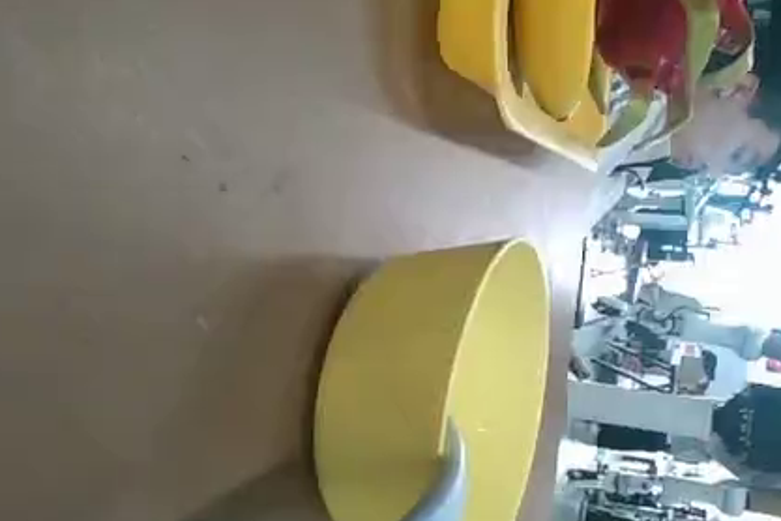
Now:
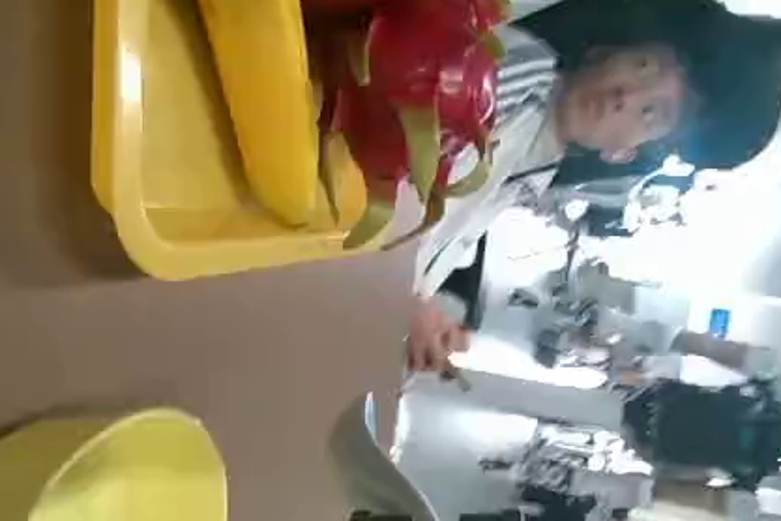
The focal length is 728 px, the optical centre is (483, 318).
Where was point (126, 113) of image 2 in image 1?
out of view
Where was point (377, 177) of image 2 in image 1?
[634, 74]
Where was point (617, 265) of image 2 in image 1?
[676, 287]
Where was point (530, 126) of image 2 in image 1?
hidden
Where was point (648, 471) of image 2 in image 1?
[739, 480]
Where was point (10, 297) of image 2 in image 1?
[394, 120]
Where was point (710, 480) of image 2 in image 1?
out of view
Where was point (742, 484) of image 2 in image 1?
out of view
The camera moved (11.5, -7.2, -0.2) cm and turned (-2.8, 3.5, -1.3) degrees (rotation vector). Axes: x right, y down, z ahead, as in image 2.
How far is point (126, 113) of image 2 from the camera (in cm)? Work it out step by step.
Same point in image 1: out of view, so can't triangulate
Depth: about 23.7 cm
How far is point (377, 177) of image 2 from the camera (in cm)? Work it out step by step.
Same point in image 1: (634, 74)
Lens distortion: small
Without the rotation = (634, 74) rotated by (2.8, -3.5, 1.3) degrees = (596, 40)
Parallax in x = 596 - 377 = 219 px
Pixels from centre = 596 - 483 = 113 px
Depth = (focal length * move right - pixels from centre * move ahead) / parallax = (728 * 11.5 - 113 * (-0.2)) / 219 = (8372 - (-22.6)) / 219 = 8394.6 / 219 = 38.3 cm
